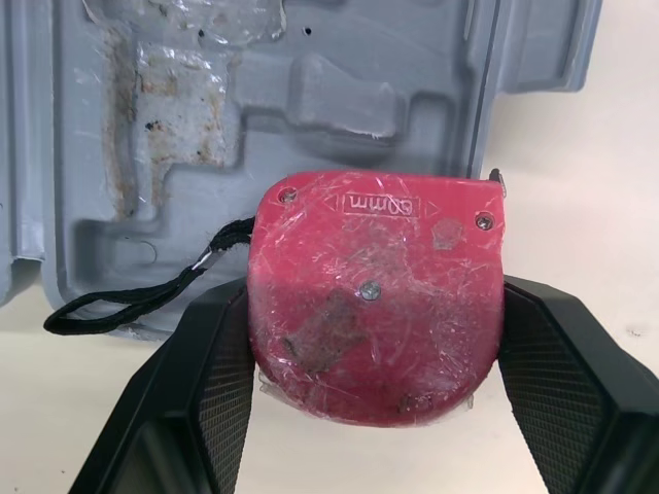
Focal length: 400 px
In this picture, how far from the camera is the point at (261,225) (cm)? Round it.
roughly 9 cm
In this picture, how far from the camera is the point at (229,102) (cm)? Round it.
roughly 12 cm
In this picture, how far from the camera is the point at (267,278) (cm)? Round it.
roughly 9 cm
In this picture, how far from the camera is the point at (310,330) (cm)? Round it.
roughly 9 cm
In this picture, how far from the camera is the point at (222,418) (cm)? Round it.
roughly 7 cm
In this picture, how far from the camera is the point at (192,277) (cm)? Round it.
roughly 12 cm
